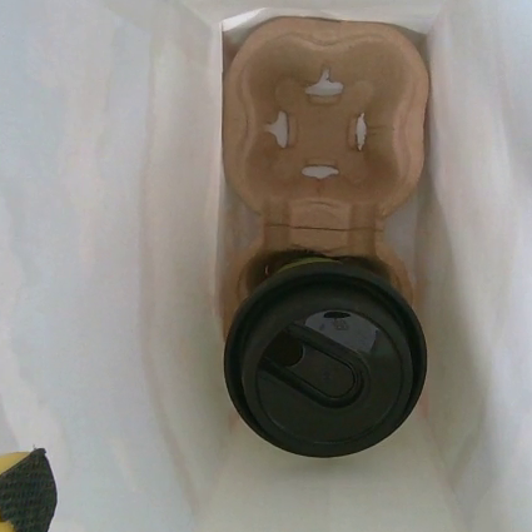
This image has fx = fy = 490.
Compared with the fingertips, the brown moulded-pulp cup carrier located at x=323, y=113 sits off to the side by 2.0 centimetres right.
According to the wrist camera, the brown moulded-pulp cup carrier located at x=323, y=113 sits relative to the claw's center line at 3.7 centimetres up.
Relative to the gripper, the takeout coffee located at x=326, y=361 is on the right.
The camera depth at the brown moulded-pulp cup carrier located at x=323, y=113 is 29.5 centimetres.
